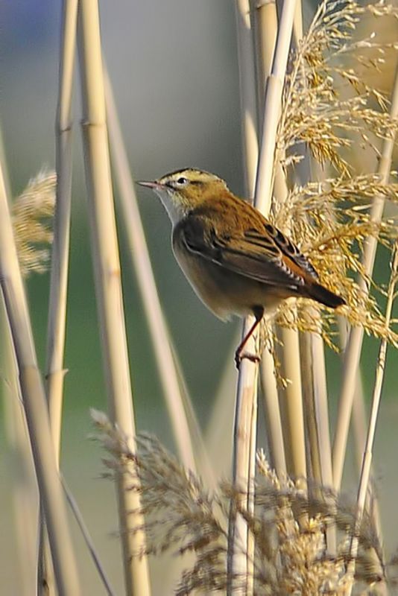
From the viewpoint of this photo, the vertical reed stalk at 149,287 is 0.721 m away.
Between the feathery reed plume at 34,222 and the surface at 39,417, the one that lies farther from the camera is the feathery reed plume at 34,222.
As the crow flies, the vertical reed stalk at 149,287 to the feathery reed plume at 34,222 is 0.084 m.
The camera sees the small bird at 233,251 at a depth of 0.680 m.
